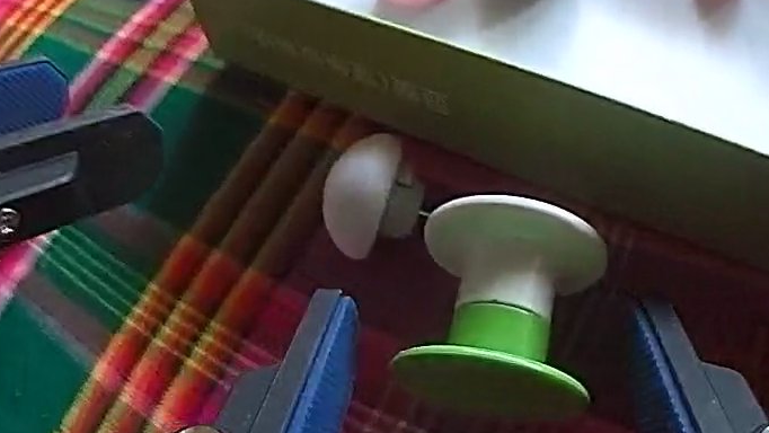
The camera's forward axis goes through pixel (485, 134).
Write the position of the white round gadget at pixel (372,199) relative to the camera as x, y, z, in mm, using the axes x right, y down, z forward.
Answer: (-21, 12, 130)
